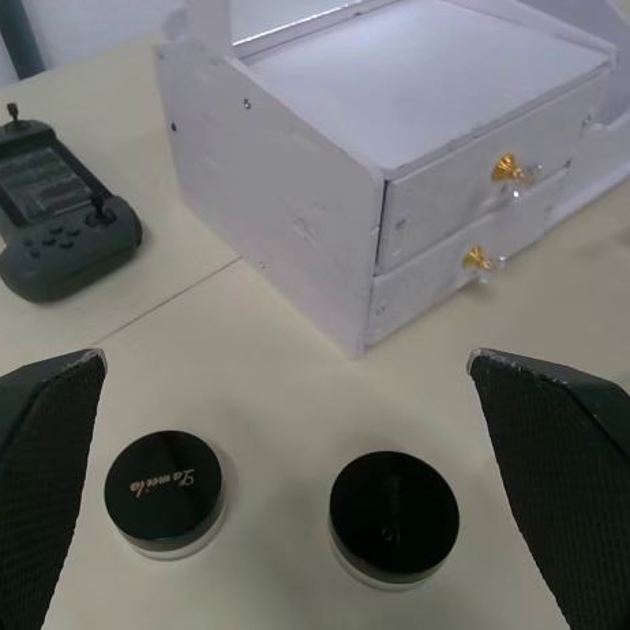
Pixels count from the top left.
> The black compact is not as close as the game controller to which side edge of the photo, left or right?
left
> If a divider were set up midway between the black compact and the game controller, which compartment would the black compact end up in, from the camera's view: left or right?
right
